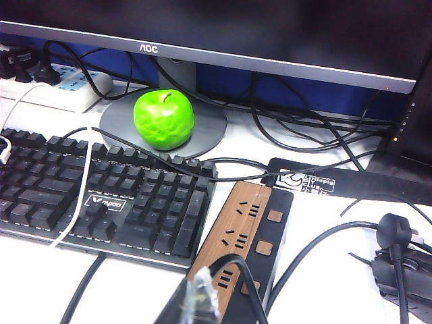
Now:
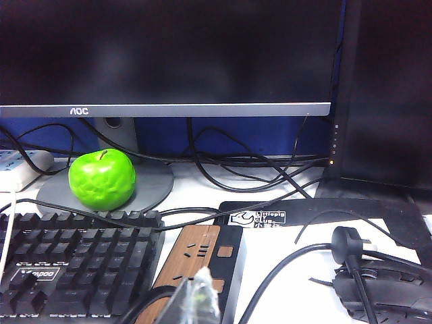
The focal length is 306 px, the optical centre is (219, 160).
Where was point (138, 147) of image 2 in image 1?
[196, 85]
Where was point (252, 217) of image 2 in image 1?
[300, 179]
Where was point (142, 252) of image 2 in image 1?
[200, 201]
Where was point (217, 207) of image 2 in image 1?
[266, 163]
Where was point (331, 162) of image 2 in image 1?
[394, 139]
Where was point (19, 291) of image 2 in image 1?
[95, 219]
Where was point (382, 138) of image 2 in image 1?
out of view
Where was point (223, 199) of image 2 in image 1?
[273, 155]
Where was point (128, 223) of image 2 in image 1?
[187, 169]
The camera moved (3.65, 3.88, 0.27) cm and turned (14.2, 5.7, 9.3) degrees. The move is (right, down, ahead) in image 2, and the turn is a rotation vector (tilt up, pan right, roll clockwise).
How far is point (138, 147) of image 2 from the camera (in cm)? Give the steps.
Same point in image 1: (196, 85)
Lens distortion: small
With the camera's turn undone = (196, 85) rotated by (-14.2, -5.7, -9.3) degrees = (160, 169)
Shift in x = 160 - 138 = 22 px
Pixels from centre = 160 - 219 = -59 px
Depth = (focal length × move right - pixels from centre × move ahead) / shift = (306 × 3.65 - (-59) × 0.27) / 22 = (1116.9 - (-15.93)) / 22 = 1132.83 / 22 = 51.5 cm
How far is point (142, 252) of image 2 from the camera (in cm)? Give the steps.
Same point in image 1: (200, 201)
Lens distortion: small
With the camera's turn undone = (200, 201) rotated by (-14.2, -5.7, -9.3) degrees = (181, 289)
Shift in x = 181 - 142 = 39 px
Pixels from centre = 181 - 219 = -38 px
Depth = (focal length × move right - pixels from centre × move ahead) / shift = (306 × 3.65 - (-38) × 0.27) / 39 = (1116.9 - (-10.26)) / 39 = 1127.16 / 39 = 28.9 cm
